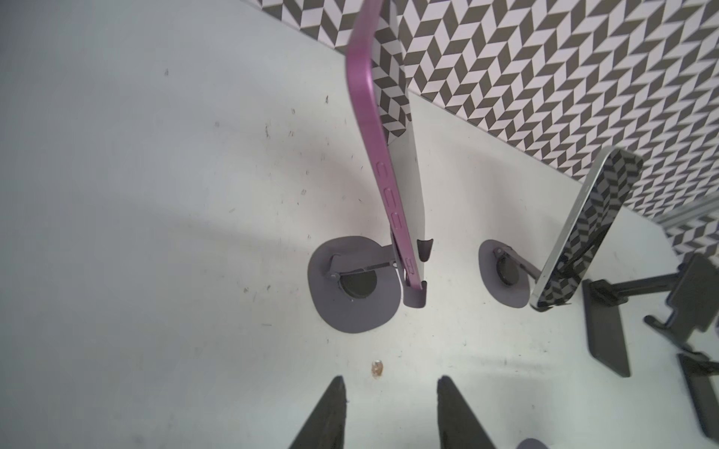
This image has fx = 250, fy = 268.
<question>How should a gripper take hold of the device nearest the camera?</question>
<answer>Gently, by its side edges.</answer>
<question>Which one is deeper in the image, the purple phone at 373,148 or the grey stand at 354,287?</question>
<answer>the grey stand</answer>
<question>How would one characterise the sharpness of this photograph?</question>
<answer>Somewhat soft and slightly blurry.</answer>
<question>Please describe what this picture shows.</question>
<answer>Thin, phone-like devices rest on dark stands on a pale surface beside a wall with a geometric pattern, with two dark gripper fingertips at the bottom edge.</answer>
